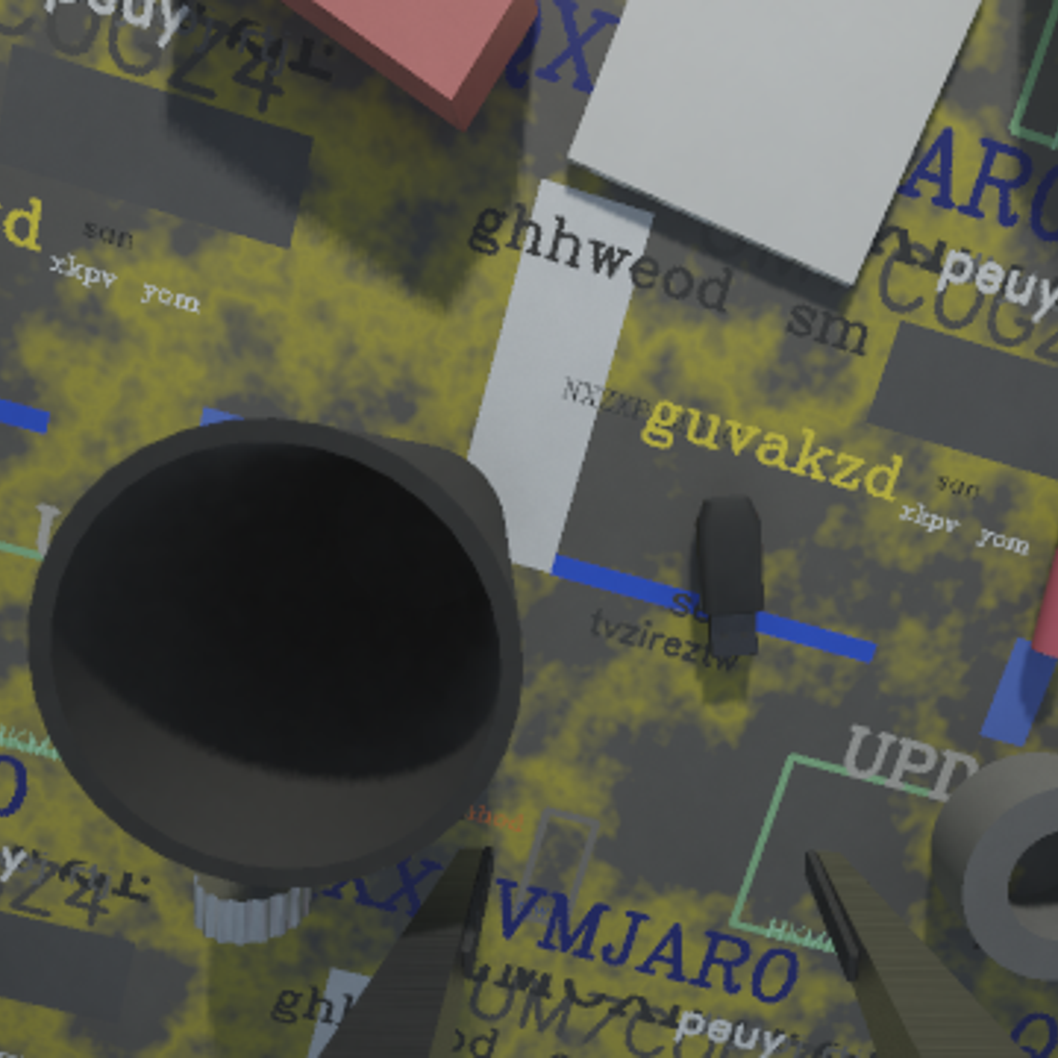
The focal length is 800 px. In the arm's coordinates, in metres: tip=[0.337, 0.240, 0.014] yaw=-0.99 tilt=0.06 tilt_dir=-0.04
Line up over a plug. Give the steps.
Plug: at (730, 574)
Spot straight below the gripper: (621, 706)
Error right in the image: about 0.027 m
Error up in the image: about 0.039 m
Image right, in the arm's axes = (cos(yaw), sin(yaw)) = (cos(-0.99), sin(-0.99)) = (0.549, -0.836)
Image up, in the arm's axes = (-sin(yaw), cos(yaw)) = (0.836, 0.549)
Move = error right * image right + error up * image up = 0.027 * (0.549, -0.836) + 0.039 * (0.836, 0.549) = (0.047, -0.001) m
New position = tip + move = (0.337, 0.240) + (0.047, -0.001) = (0.384, 0.239) m
Distance to move = sqrt(0.047^2 + (-0.001)^2) = 0.047 m
Lined up before moving (within 0.02 m)? 0.047 >= 0.02, so no
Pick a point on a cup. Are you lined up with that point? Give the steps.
Cup: at (280, 648)
Spot straight below the gripper: (621, 706)
Error right in the image: about -0.073 m
Error up in the image: about 0.033 m
Image right, in the arm's axes = (cos(yaw), sin(yaw)) = (cos(-0.99), sin(-0.99)) = (0.549, -0.836)
Image up, in the arm's axes = (-sin(yaw), cos(yaw)) = (0.836, 0.549)
Move = error right * image right + error up * image up = -0.073 * (0.549, -0.836) + 0.033 * (0.836, 0.549) = (-0.012, 0.079) m
New position = tip + move = (0.337, 0.240) + (-0.012, 0.079) = (0.325, 0.319) m
Distance to move = sqrt((-0.012)^2 + 0.079^2) = 0.080 m
Lined up (within 0.02 m)? 0.080 >= 0.02, so no
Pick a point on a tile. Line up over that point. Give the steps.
Tile: at (771, 113)
Spot straight below the gripper: (621, 706)
Error right in the image: about 0.034 m
Error up in the image: about 0.150 m
Image right, in the arm's axes = (cos(yaw), sin(yaw)) = (cos(-0.99), sin(-0.99)) = (0.549, -0.836)
Image up, in the arm's axes = (-sin(yaw), cos(yaw)) = (0.836, 0.549)
Move = error right * image right + error up * image up = 0.034 * (0.549, -0.836) + 0.150 * (0.836, 0.549) = (0.144, 0.054) m
New position = tip + move = (0.337, 0.240) + (0.144, 0.054) = (0.481, 0.294) m
Distance to move = sqrt(0.144^2 + 0.054^2) = 0.154 m
Lined up before moving (within 0.02 m)? 0.154 >= 0.02, so no
